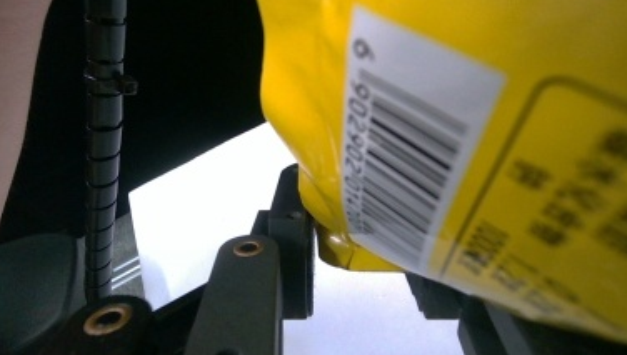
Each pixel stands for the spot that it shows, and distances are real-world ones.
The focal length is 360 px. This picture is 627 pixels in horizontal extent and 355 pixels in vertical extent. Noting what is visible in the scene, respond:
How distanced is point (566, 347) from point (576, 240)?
0.058ft

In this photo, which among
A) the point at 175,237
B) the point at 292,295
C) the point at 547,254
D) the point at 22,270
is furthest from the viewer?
the point at 175,237

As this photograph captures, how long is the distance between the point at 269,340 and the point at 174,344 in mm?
24

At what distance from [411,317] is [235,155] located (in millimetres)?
213

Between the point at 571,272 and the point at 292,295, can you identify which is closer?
the point at 571,272

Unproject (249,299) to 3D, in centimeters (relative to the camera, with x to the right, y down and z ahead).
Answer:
(-1.1, 2.1, 6.2)

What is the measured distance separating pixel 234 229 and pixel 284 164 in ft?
0.235

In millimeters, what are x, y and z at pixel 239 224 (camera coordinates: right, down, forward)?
(-56, 36, 281)

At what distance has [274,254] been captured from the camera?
7.4 cm

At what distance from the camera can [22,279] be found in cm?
21.1

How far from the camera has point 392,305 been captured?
20.5cm

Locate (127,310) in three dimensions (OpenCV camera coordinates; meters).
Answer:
(-0.031, 0.022, 0.062)

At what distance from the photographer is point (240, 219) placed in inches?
11.17

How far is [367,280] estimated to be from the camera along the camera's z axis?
0.722ft

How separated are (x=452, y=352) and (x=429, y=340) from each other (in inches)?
0.48

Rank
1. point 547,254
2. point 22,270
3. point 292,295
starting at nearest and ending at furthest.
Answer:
1. point 547,254
2. point 292,295
3. point 22,270

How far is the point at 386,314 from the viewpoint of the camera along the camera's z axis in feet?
0.667

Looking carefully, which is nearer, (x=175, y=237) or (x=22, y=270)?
(x=22, y=270)

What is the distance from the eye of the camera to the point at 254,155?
1.092ft

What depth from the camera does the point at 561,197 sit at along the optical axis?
4.0 cm

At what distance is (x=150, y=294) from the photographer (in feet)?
0.843

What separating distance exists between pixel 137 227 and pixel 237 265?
27.2 cm
